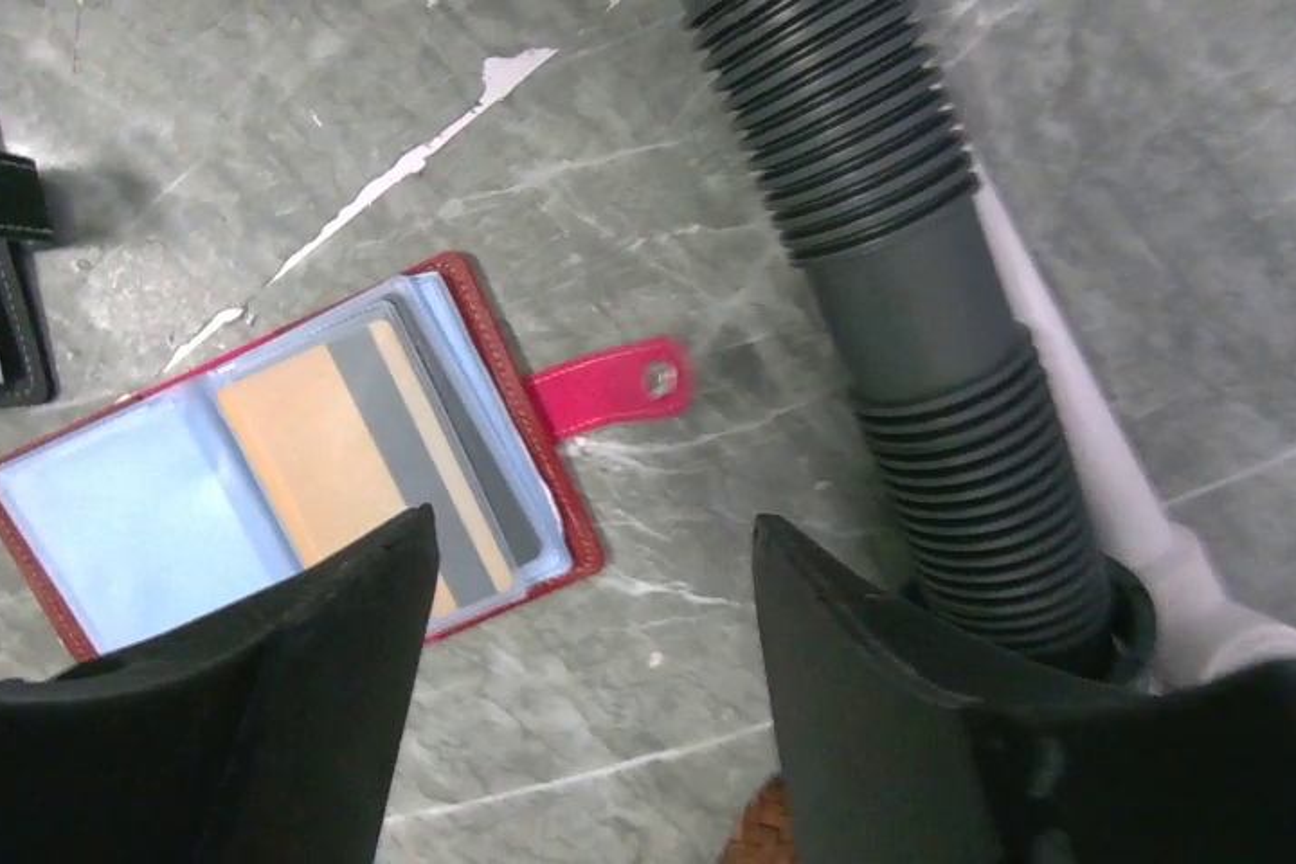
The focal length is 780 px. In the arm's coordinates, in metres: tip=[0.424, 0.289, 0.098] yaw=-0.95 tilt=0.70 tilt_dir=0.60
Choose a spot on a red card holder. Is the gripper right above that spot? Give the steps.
Red card holder: at (625, 386)
Spot straight below the gripper: (598, 442)
Error right in the image ≈ 0.007 m
Error up in the image ≈ 0.017 m
Image right, in the arm's axes = (cos(yaw), sin(yaw)) = (cos(-0.95), sin(-0.95)) = (0.582, -0.813)
Image up, in the arm's axes = (-sin(yaw), cos(yaw)) = (0.813, 0.582)
Move = error right · image right + error up · image up = 0.007 · (0.582, -0.813) + 0.017 · (0.813, 0.582) = (0.018, 0.004) m
Target = tip + move = (0.424, 0.289) + (0.018, 0.004) = (0.442, 0.293) m
Distance to move = √(0.018² + 0.004²) = 0.018 m
Lined up (within 0.02 m)? 0.018 < 0.02, so yes
